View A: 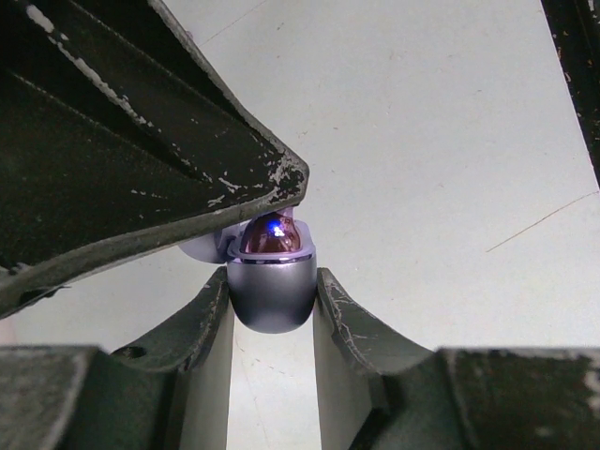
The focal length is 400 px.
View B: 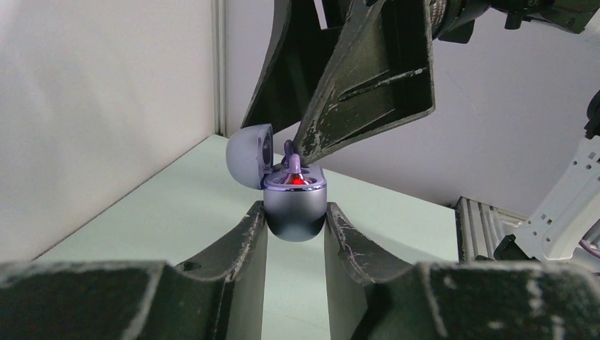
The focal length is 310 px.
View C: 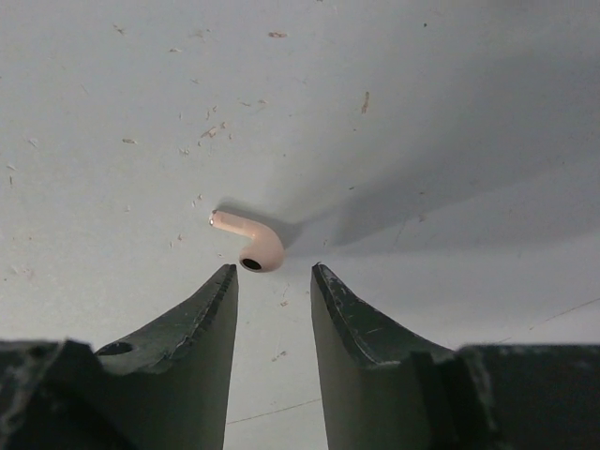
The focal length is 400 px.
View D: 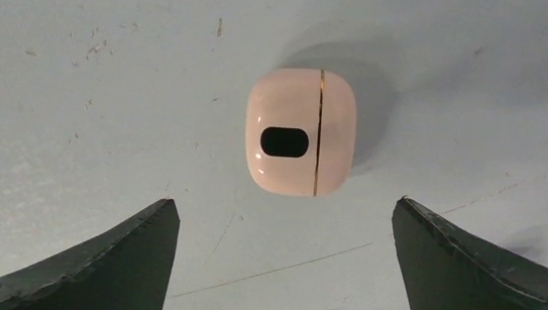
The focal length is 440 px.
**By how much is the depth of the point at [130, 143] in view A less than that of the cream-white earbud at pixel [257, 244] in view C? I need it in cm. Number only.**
7.3

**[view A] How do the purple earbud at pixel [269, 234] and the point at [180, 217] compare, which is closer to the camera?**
point at [180, 217]

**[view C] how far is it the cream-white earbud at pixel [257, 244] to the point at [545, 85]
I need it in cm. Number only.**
11.6

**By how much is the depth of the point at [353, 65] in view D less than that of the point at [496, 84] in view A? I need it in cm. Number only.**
10.5

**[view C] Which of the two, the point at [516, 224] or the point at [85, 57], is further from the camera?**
point at [516, 224]

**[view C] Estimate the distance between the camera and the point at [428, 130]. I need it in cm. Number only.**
14.7

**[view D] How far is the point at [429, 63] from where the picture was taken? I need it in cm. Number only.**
18.0

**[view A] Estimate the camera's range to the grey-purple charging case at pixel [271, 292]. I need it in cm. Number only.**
11.4

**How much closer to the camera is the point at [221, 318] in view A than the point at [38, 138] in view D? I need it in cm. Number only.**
10.6

